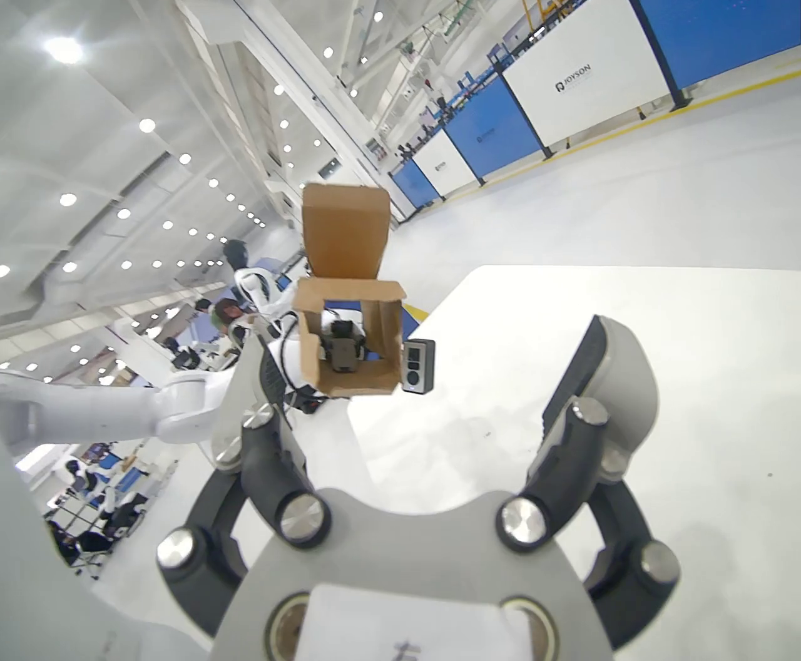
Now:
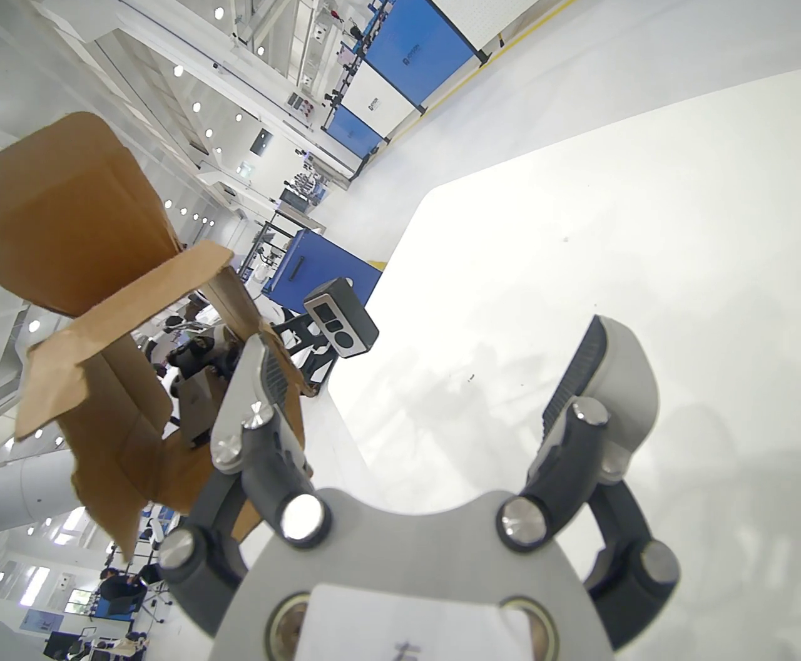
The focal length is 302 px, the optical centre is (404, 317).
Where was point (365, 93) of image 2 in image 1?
[435, 155]
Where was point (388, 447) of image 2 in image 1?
[400, 467]
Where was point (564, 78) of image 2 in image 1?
[616, 192]
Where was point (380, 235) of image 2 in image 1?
[417, 280]
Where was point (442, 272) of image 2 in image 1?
[479, 335]
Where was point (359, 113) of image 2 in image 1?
[425, 170]
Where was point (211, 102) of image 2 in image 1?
[298, 124]
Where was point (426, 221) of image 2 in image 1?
[472, 287]
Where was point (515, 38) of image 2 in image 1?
[581, 145]
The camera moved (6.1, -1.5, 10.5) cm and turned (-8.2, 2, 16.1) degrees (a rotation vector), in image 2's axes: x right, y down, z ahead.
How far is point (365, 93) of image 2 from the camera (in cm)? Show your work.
Same point in image 1: (435, 155)
Lens distortion: small
Without the rotation = (435, 155) rotated by (8.2, -2, -16.1) degrees = (370, 94)
Shift in x = 370 - 365 = 5 px, too small to triangulate
Depth by eye ≈ 417.6 cm
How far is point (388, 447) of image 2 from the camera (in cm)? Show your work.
Same point in image 1: (400, 467)
Lens distortion: small
Without the rotation = (400, 467) rotated by (8.2, -2, -16.1) degrees = (424, 414)
Shift in x = 424 - 388 = 36 px
Pixels from centre = 424 - 404 = 20 px
Depth = (focal length * move right - pixels from centre * move ahead) / shift = (302 * 6.1 - 20 * 10.5) / 36 = (1842.2 - 210) / 36 = 1632.2 / 36 = 45.3 cm
